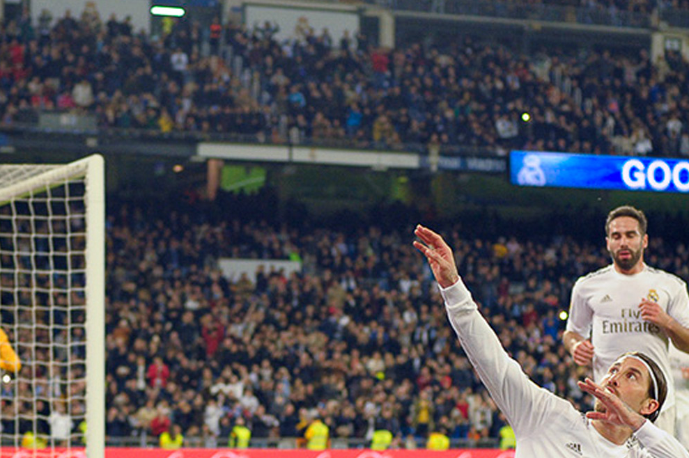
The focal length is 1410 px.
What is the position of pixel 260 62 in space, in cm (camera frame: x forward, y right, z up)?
(3595, -210, 418)

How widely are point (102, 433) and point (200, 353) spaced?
19.1m

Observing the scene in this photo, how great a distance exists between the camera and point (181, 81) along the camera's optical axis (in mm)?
34749

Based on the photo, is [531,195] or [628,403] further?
[531,195]

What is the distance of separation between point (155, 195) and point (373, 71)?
6.50 meters

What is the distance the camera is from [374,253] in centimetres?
3567

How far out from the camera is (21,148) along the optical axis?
31.9 m

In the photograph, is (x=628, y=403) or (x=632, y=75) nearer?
(x=628, y=403)

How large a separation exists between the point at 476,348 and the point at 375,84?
103ft

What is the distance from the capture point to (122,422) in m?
28.9

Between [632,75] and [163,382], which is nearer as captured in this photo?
[163,382]

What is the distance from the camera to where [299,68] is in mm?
36098

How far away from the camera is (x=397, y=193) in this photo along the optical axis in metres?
37.5

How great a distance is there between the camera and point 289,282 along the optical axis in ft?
111

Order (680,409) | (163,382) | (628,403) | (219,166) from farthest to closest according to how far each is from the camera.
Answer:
(219,166) → (163,382) → (680,409) → (628,403)

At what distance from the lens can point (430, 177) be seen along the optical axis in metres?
37.6

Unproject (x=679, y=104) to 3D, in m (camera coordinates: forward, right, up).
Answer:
(38.48, 9.15, 3.41)

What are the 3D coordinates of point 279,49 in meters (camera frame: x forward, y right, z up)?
(36.23, -1.66, 4.55)

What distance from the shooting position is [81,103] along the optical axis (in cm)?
3337

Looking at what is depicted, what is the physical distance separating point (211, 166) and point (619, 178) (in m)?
10.1

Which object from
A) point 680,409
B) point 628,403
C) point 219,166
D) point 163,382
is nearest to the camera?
point 628,403

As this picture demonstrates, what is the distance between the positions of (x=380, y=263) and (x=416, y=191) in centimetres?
316

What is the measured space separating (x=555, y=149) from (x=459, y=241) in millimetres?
3490
